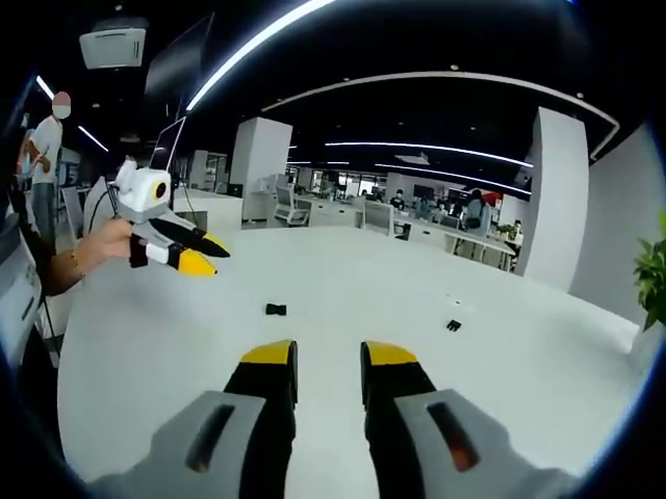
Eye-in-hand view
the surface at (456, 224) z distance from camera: 10ft
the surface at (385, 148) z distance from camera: 15ft
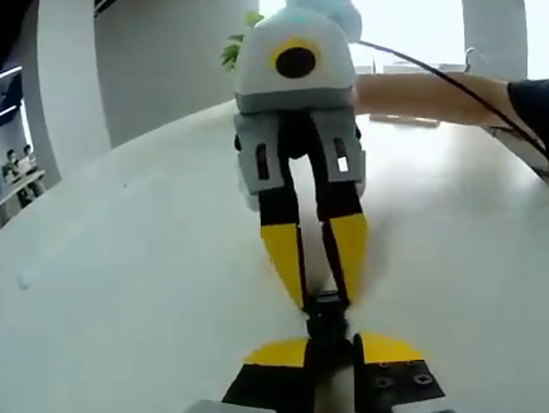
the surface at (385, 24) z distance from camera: 6ft
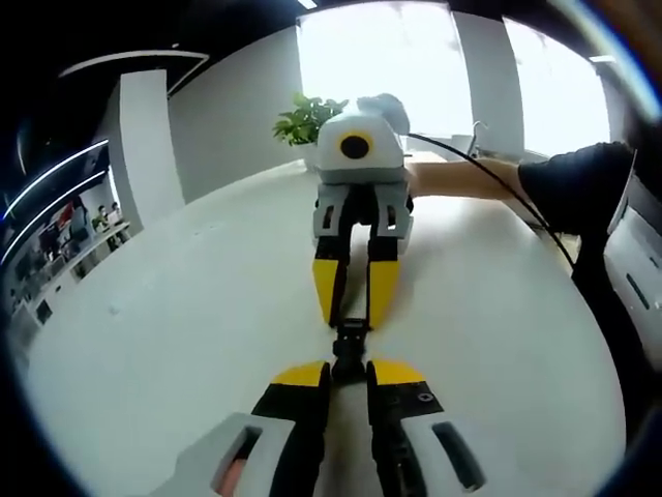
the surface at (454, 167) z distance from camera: 1ft
